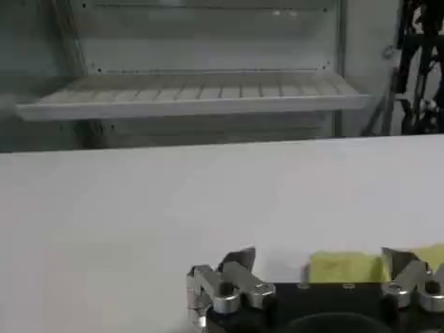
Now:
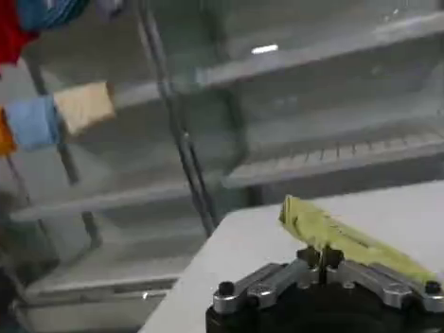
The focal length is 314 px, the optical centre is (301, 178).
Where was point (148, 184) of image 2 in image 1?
out of view
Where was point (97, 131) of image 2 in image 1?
out of view
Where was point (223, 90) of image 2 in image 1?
out of view
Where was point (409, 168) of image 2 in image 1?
[286, 125]
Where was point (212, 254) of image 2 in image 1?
out of view
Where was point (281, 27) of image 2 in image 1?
out of view
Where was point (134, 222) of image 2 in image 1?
out of view
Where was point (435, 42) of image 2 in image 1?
out of view
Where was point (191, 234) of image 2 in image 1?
out of view
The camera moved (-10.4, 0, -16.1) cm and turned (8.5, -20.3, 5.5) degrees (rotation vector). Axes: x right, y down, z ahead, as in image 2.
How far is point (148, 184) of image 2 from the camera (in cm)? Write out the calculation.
In image 1: out of view, so can't triangulate
Depth ≈ 123.9 cm
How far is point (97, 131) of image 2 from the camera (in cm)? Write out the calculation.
In image 1: out of view, so can't triangulate
Depth ≈ 147.7 cm
